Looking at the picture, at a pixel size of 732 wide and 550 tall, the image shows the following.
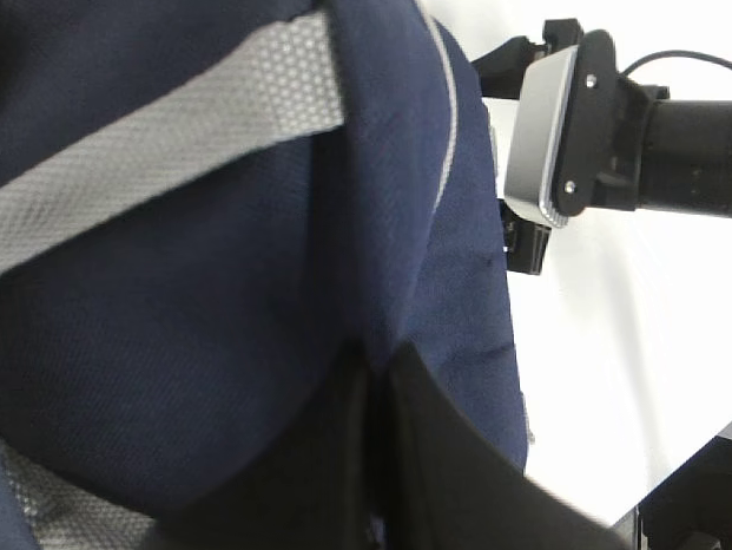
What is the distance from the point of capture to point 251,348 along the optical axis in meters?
0.126

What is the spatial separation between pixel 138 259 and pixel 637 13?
1.866 feet

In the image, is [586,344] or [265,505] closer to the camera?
[265,505]

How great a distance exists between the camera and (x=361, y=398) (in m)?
0.095

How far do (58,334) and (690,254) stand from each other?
0.644m

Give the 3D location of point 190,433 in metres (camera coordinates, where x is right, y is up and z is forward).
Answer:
(-0.037, -0.034, 0.125)

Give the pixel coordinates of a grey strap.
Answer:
[170, 171]

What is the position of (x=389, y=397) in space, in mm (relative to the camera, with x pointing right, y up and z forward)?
(4, -20, 98)

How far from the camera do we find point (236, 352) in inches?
4.92

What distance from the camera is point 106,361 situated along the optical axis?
0.394ft

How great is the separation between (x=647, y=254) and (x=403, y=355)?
540 mm

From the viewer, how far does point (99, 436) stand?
0.123 meters

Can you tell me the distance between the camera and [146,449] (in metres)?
0.124

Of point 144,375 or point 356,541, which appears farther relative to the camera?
point 144,375

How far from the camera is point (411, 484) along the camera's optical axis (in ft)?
0.234

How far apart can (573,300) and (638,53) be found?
0.791ft

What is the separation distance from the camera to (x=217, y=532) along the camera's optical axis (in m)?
0.057

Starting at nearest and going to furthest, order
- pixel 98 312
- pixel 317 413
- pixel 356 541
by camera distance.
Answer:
pixel 356 541, pixel 317 413, pixel 98 312
